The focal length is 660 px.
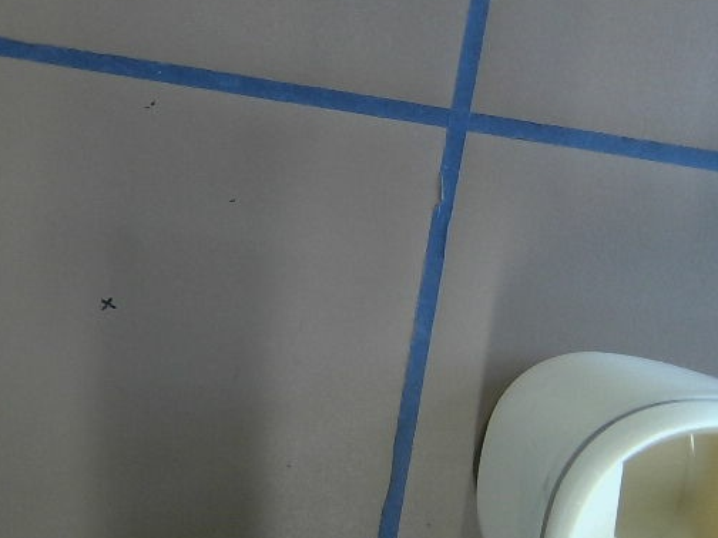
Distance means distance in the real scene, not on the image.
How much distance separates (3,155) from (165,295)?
0.363ft

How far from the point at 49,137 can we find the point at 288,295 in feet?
0.488

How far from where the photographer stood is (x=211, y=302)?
13.51 inches

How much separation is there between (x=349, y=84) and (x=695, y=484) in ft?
0.904

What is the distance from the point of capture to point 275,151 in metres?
0.340

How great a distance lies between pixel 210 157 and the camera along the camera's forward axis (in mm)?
339

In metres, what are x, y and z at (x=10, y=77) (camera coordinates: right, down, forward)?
(-0.180, -0.099, 0.332)

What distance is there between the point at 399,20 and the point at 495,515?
24.6 centimetres

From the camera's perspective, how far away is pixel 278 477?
1.148ft

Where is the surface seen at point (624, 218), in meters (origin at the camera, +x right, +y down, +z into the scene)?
(0.139, -0.027, 0.350)

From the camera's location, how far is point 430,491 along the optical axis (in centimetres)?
35.4

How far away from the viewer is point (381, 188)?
343mm

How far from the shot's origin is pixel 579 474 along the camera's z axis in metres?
0.222

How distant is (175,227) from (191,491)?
5.55 inches

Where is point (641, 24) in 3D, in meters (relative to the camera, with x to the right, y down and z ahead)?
(0.146, -0.126, 0.344)

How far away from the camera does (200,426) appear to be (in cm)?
34.7

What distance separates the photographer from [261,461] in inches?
13.74

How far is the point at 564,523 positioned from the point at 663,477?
0.162 m
